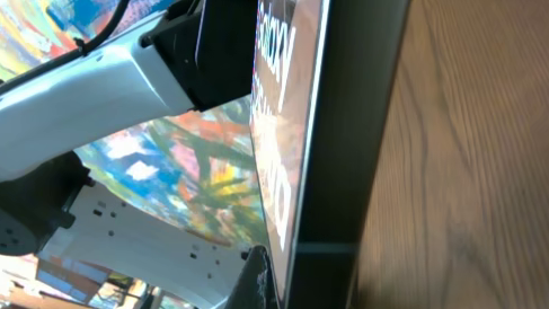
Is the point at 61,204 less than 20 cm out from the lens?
no

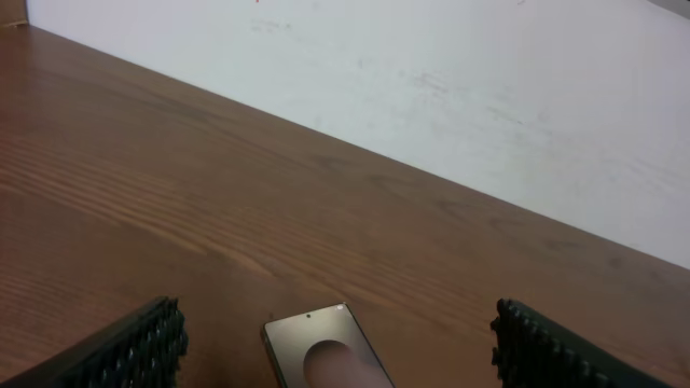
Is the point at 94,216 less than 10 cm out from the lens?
no

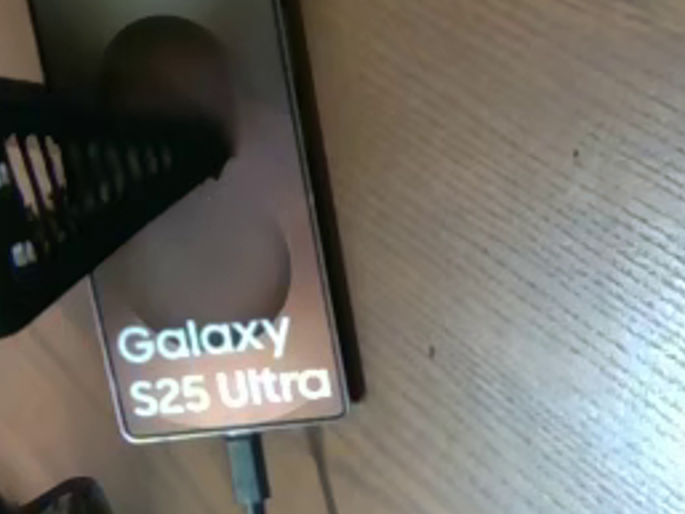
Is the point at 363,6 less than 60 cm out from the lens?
yes

